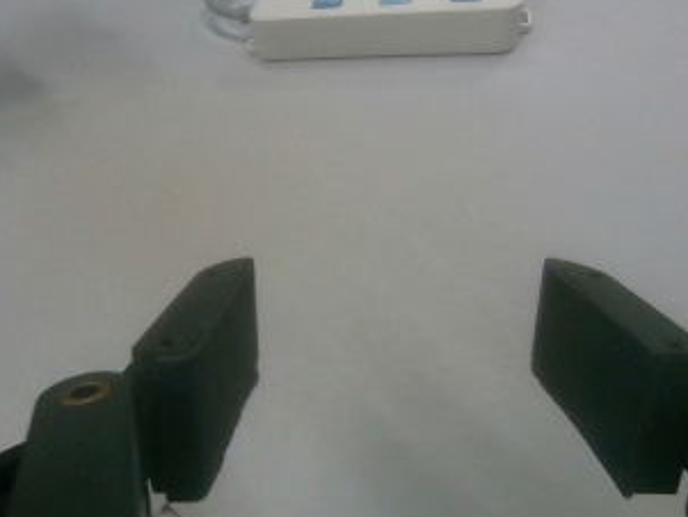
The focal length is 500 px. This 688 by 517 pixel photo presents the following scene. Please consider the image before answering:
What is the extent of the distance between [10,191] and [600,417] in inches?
12.15

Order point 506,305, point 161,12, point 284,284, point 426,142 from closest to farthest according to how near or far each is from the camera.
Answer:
point 506,305 → point 284,284 → point 426,142 → point 161,12

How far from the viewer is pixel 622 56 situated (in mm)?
284

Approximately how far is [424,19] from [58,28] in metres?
0.30

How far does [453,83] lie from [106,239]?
0.21 meters

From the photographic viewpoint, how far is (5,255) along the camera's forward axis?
9.72 inches

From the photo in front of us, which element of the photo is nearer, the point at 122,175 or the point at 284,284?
the point at 284,284

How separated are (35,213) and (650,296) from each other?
0.29m

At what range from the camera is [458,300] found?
0.20m

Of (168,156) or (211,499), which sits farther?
(168,156)

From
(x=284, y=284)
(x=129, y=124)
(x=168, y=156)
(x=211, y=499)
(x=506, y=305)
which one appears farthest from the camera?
(x=129, y=124)

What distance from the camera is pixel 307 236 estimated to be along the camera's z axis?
230 millimetres

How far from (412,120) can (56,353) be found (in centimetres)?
20.5

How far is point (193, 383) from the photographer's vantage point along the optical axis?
0.07m

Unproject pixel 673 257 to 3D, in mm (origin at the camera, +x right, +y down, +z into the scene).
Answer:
(133, -1, 197)

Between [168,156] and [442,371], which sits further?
[168,156]

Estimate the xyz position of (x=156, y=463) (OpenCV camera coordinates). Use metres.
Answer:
(-0.026, 0.029, 0.070)

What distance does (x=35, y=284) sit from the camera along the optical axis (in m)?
0.23

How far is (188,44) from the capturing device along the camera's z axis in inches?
14.11

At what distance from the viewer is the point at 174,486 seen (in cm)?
7.1

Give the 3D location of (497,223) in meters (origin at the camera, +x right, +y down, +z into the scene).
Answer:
(0.068, -0.016, 0.220)

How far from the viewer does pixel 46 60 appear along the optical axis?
370 millimetres

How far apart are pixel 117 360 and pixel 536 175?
20.2 cm
